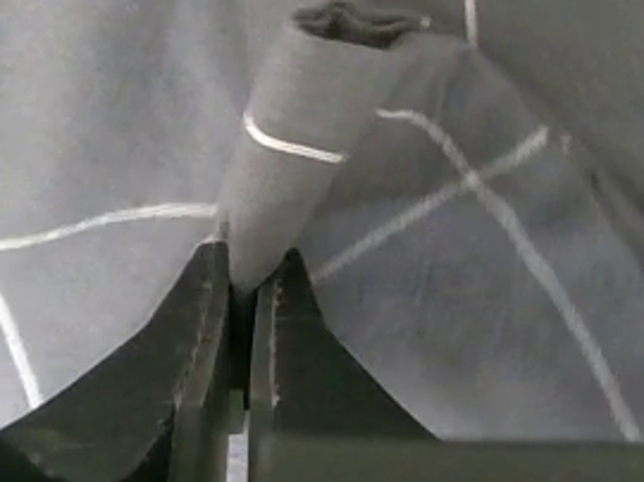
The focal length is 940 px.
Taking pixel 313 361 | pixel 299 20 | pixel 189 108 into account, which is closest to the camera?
pixel 313 361

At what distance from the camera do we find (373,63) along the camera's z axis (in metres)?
0.126

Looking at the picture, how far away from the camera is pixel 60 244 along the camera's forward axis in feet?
0.557

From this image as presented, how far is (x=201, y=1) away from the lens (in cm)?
14.1

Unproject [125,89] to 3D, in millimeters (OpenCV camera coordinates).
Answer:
(-32, -25, 150)

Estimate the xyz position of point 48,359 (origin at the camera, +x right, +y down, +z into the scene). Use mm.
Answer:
(-53, 23, 182)

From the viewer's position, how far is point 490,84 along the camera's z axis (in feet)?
0.434

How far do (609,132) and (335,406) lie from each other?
2.78 inches

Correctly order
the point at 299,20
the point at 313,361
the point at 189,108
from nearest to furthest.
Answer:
1. the point at 313,361
2. the point at 299,20
3. the point at 189,108

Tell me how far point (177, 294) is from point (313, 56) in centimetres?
3.6

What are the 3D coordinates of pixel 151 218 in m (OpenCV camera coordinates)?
(-0.030, -0.004, 0.162)

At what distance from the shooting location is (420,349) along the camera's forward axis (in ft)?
0.478

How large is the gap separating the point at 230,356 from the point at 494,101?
0.054 m

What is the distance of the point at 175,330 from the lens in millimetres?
106

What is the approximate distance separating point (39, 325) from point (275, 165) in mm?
72

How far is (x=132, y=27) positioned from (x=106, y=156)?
0.95 inches

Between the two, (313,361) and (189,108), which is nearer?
(313,361)

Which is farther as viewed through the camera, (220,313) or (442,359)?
(442,359)

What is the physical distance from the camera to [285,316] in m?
0.111

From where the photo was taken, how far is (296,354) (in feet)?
0.327

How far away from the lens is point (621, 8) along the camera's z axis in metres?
0.127

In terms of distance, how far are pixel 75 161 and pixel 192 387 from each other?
7.9 centimetres

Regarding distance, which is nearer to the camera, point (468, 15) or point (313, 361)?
point (313, 361)
